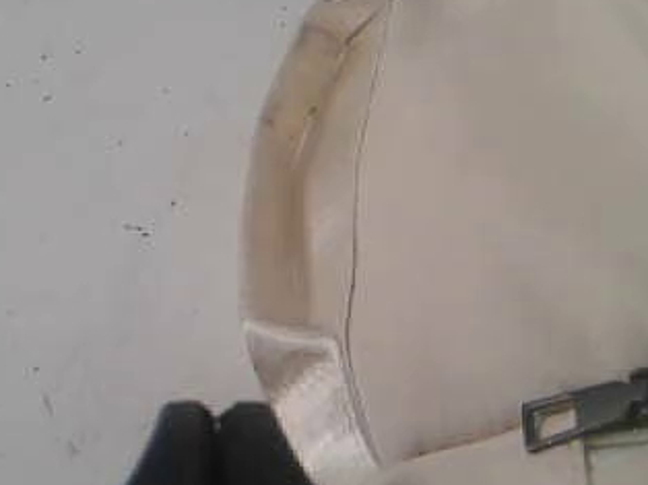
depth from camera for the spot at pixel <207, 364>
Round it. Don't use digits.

twenty-six centimetres

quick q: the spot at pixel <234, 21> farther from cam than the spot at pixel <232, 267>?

yes

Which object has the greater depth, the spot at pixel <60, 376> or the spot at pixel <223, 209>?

the spot at pixel <223, 209>

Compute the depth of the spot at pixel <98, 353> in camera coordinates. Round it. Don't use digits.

twenty-seven centimetres

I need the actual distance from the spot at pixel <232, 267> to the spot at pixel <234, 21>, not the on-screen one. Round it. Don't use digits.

thirteen centimetres

